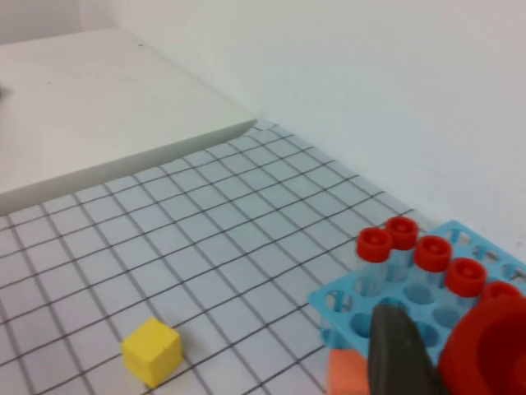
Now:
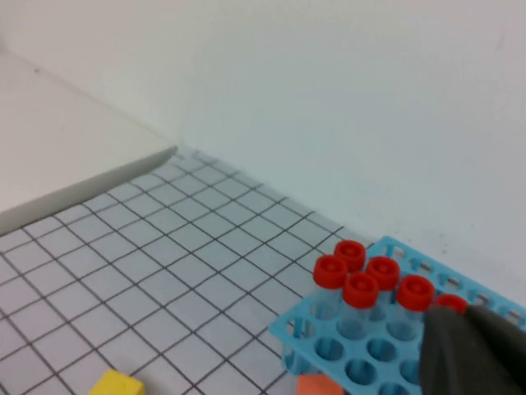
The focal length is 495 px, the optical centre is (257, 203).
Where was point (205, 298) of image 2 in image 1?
[257, 264]
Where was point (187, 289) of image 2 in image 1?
[241, 254]
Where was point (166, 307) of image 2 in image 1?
[218, 268]
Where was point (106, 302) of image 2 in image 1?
[164, 257]
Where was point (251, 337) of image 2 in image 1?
[295, 308]
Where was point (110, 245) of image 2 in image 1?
[177, 206]
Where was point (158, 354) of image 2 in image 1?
[202, 311]
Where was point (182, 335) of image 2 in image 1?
[228, 296]
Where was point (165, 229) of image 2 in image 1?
[231, 195]
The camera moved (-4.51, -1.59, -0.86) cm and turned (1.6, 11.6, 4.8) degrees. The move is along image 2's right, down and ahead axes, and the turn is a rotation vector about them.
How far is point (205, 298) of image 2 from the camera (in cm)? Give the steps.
In image 1: (257, 264)
Lens distortion: small
Without the rotation = (257, 264) rotated by (-1.6, -11.6, -4.8) degrees = (161, 284)
Disparity in x = 161 - 205 = -44 px
Pixels from centre = 161 - 257 = -96 px
Depth = (focal length × move right - pixels from centre × move ahead) / disparity = (495 × (-4.51) - (-96) × (-0.86)) / (-44) = (-2232.45 - 82.56) / (-44) = -2315.01 / (-44) = 52.6 cm
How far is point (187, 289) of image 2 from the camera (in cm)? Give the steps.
In image 1: (241, 254)
Lens distortion: small
Without the rotation = (241, 254) rotated by (-1.6, -11.6, -4.8) degrees = (144, 275)
Disparity in x = 144 - 187 = -43 px
Pixels from centre = 144 - 257 = -113 px
Depth = (focal length × move right - pixels from centre × move ahead) / disparity = (495 × (-4.51) - (-113) × (-0.86)) / (-43) = (-2232.45 - 97.18) / (-43) = -2329.63 / (-43) = 54.2 cm
